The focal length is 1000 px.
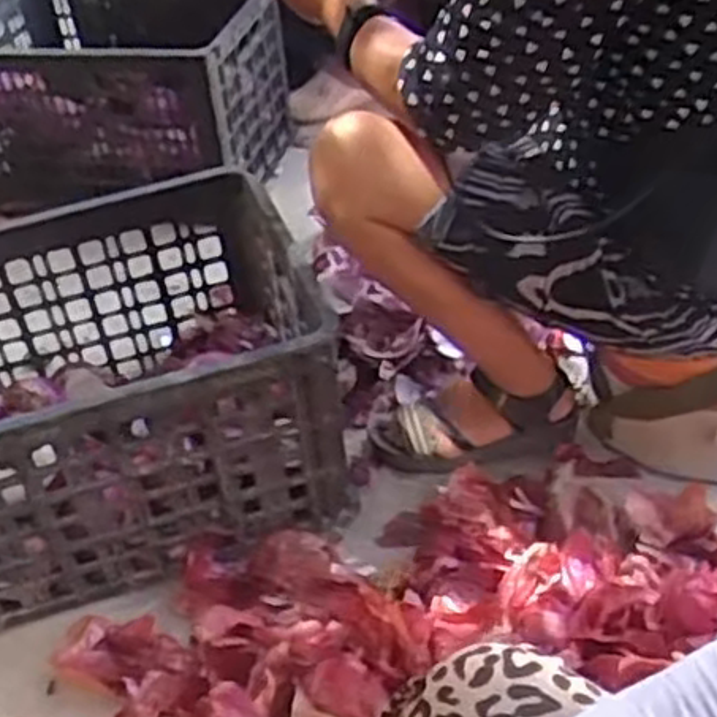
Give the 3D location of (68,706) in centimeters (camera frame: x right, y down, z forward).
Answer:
(-27.4, 32.9, 92.1)

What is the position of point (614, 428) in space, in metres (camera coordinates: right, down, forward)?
(0.271, 0.074, 1.070)

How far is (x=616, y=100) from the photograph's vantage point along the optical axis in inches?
32.17

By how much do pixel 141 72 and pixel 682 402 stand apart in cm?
80.5

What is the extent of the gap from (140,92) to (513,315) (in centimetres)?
66.4

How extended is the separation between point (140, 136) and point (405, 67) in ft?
2.144

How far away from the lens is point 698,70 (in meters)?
0.792

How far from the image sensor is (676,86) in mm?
801

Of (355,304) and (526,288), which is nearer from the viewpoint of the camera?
(526,288)

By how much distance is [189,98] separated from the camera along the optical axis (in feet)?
4.328

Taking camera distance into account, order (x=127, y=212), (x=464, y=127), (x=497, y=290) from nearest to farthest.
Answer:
(x=464, y=127) < (x=497, y=290) < (x=127, y=212)

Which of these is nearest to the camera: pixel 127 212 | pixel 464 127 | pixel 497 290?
pixel 464 127

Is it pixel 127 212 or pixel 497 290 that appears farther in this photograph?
pixel 127 212

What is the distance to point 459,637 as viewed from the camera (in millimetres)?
840

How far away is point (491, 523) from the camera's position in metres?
1.016

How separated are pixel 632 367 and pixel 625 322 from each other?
9.4 cm

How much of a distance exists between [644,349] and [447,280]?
7.60 inches

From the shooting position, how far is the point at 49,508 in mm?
916

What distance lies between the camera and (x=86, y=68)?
1.339 meters

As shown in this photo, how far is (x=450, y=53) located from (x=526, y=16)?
0.212 feet

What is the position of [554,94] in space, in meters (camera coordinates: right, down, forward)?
(0.155, -0.209, 0.809)

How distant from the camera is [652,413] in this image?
1.025 meters
